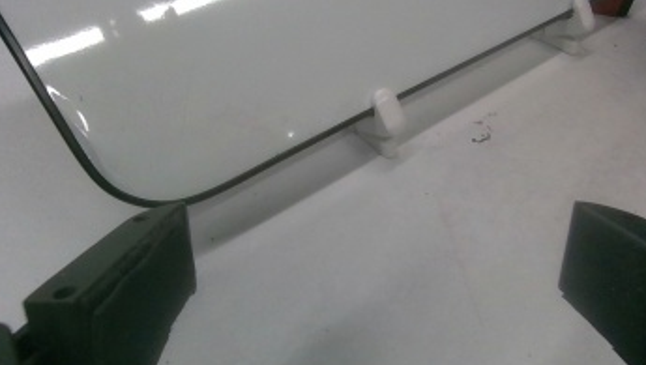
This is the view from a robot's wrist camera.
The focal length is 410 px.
From the camera's point of view, is the spot at pixel [585, 233] more than 50 mm away?
A: Yes B: No
Answer:
A: Yes
From the camera's point of view, is the spot at pixel [592, 64] more than 200 mm away?
A: Yes B: No
Answer:
A: Yes
From the camera's point of view, is the spot at pixel [433, 160] more than 400 mm away?
A: No B: Yes
Answer:
A: No
From the camera's point of view, is the spot at pixel [465, 347] more than 90 mm away?
A: Yes B: No
Answer:
A: Yes
From the camera's point of view, is the spot at pixel [17, 105] more than 340 mm away?
A: No B: Yes
Answer:
A: No
From the camera's point of view, is the spot at pixel [622, 193] more than 400 mm away?
A: Yes B: No
Answer:
B: No
